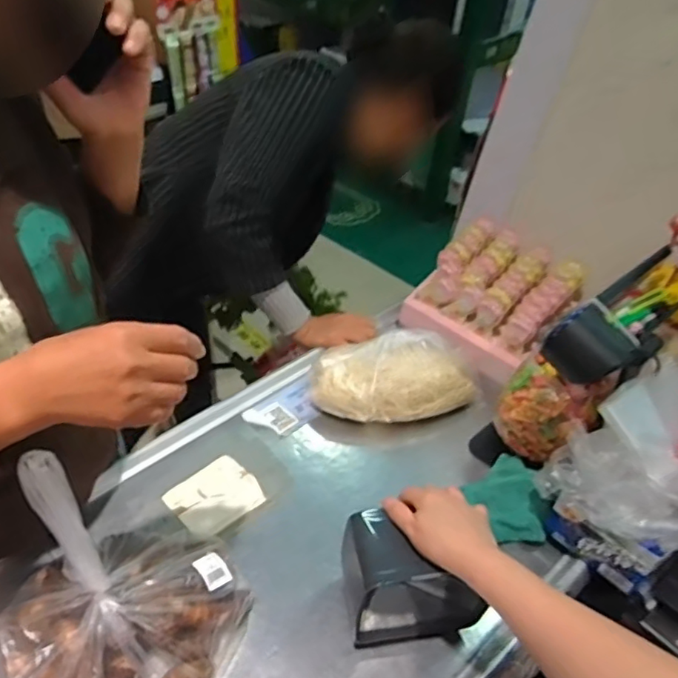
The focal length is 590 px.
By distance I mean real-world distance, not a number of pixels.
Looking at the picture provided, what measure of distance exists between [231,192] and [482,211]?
44.7cm

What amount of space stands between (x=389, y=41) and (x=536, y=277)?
54.1 centimetres

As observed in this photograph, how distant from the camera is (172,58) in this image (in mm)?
2113

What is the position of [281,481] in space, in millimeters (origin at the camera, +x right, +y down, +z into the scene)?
(-82, 200, 795)

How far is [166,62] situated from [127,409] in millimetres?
1960

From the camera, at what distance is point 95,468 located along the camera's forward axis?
73.8 cm

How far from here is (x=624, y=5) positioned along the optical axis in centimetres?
104.1

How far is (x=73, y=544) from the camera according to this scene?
52.5 centimetres

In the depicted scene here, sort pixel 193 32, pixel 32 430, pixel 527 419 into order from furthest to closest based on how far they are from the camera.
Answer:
pixel 193 32 → pixel 527 419 → pixel 32 430

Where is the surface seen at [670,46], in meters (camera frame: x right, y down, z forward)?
(0.451, -0.393, 0.930)

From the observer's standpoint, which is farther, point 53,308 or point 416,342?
point 416,342

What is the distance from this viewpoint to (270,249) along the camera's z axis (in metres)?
0.96

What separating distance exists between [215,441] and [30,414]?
401 millimetres

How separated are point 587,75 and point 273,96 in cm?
53.9

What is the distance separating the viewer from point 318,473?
0.82 m

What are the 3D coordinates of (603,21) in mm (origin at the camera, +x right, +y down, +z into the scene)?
(416, -495, 1073)

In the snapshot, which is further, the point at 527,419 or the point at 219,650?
the point at 527,419

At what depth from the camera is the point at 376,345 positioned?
0.93 m

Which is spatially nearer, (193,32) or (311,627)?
(311,627)

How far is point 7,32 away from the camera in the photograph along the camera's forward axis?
51.7cm

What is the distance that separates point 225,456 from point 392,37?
0.85 m

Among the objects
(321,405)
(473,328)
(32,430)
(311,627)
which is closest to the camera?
(32,430)

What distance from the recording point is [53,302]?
565 mm
